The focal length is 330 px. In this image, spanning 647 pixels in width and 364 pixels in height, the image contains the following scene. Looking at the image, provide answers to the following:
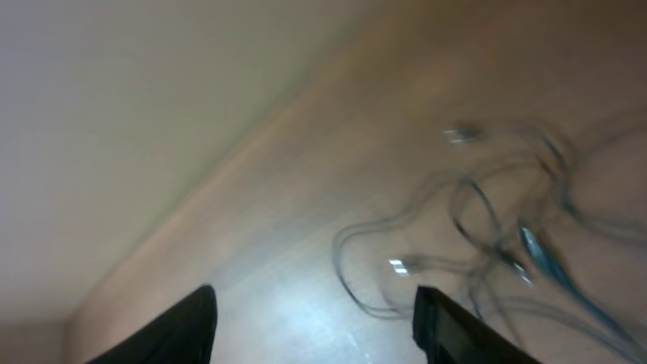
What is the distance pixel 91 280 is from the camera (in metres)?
0.86

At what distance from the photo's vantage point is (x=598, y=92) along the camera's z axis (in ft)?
1.01

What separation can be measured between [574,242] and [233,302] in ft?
1.58

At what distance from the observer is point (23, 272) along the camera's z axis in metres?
0.73

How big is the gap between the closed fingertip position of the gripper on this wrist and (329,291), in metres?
0.36

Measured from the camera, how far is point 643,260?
0.27 m

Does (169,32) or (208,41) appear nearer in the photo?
(169,32)

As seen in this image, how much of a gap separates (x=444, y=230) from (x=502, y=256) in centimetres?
6.3

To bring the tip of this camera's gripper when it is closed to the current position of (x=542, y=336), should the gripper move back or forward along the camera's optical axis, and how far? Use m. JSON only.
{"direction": "forward", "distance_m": 0.199}

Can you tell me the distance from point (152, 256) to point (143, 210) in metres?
0.12

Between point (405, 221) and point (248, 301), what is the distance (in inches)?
11.63

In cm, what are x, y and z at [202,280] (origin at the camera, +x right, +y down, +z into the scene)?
(-22.1, 18.7, 61.5)

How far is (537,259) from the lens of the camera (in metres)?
0.31

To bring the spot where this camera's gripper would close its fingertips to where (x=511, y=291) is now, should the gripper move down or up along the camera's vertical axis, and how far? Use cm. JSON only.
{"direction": "down", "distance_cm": 7.3}

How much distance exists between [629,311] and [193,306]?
34.6 centimetres

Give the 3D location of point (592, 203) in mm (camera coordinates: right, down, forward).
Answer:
(246, 20, 293)

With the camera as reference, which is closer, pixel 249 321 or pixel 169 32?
pixel 169 32

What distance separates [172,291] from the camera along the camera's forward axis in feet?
2.19

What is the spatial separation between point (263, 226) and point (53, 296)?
0.73 m

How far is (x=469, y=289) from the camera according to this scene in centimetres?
33.9

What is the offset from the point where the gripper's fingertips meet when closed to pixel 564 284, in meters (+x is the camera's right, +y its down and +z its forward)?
(0.220, 0.058, 0.197)

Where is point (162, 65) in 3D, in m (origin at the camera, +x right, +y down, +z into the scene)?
(-0.221, -0.162, 0.455)

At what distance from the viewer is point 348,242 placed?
44.1cm

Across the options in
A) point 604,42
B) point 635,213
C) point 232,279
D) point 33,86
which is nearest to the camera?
point 635,213

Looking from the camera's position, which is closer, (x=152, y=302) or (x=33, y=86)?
(x=33, y=86)

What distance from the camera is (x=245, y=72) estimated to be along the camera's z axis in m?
0.51

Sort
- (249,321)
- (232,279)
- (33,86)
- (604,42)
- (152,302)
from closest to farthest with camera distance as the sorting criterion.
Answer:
1. (604,42)
2. (33,86)
3. (249,321)
4. (232,279)
5. (152,302)
